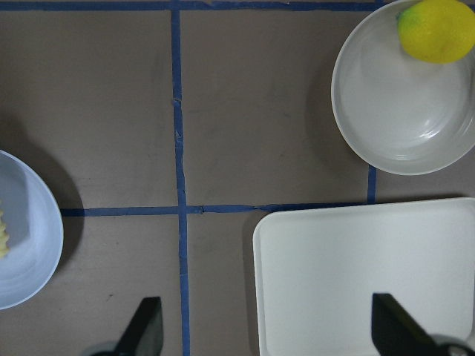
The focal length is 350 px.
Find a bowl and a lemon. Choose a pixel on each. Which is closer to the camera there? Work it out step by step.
Bowl: pixel (32, 215), depth: about 41.6 cm
Lemon: pixel (436, 29), depth: about 35.4 cm
Compare the depths: 35.4 < 41.6
Closer: lemon
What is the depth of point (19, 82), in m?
0.397
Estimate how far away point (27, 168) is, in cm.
38.6
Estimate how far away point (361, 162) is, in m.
0.431
